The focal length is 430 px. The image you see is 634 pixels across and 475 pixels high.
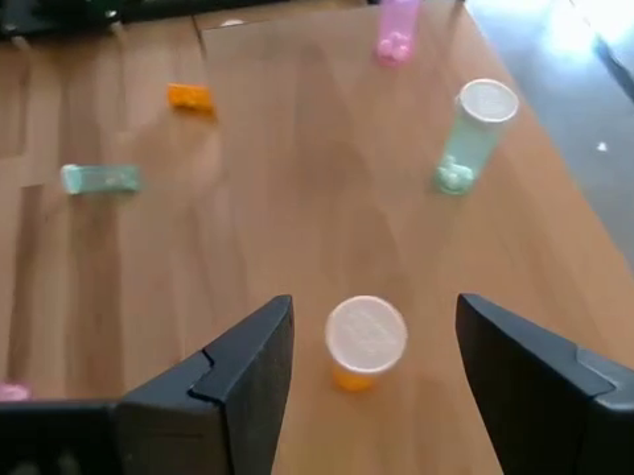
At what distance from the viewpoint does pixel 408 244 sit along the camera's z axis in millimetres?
223

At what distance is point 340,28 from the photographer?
0.971 feet

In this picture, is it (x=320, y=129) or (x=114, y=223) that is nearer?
(x=320, y=129)

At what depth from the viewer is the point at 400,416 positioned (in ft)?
0.61

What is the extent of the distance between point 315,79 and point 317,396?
0.19m

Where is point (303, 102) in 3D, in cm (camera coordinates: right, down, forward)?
(-0.8, -8.5, 26.8)

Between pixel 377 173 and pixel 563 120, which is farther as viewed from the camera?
pixel 563 120

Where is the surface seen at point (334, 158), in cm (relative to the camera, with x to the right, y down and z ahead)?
(1.1, -4.5, 24.8)

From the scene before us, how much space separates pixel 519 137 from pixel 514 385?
21.6cm

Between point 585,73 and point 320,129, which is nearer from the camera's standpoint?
point 320,129

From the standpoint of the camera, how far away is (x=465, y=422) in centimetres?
18.3

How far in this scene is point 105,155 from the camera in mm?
433

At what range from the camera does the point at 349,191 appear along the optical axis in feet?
0.78

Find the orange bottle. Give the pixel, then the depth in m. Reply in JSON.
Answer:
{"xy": [366, 342], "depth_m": 0.142}

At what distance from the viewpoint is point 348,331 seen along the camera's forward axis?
5.64 inches

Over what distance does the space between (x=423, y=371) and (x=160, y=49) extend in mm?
475

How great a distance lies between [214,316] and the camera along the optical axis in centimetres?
35.7

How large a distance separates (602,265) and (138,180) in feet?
1.27
